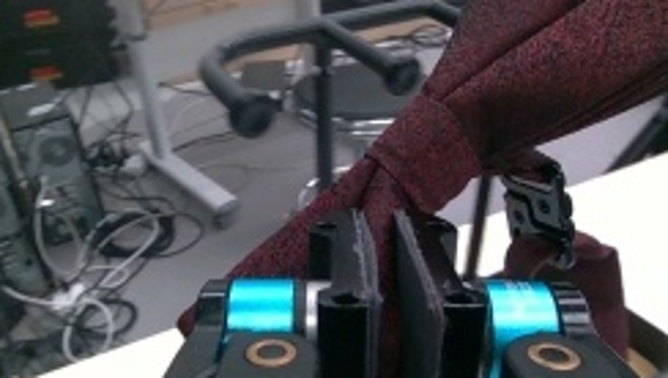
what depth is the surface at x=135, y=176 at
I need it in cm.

189.2 centimetres.

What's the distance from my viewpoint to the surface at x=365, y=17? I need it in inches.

8.7 inches.

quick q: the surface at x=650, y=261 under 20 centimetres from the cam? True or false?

False.

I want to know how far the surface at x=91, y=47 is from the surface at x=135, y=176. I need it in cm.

94.6 centimetres.

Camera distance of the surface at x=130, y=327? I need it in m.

1.297 metres.

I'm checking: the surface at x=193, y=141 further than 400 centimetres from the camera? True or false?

False.

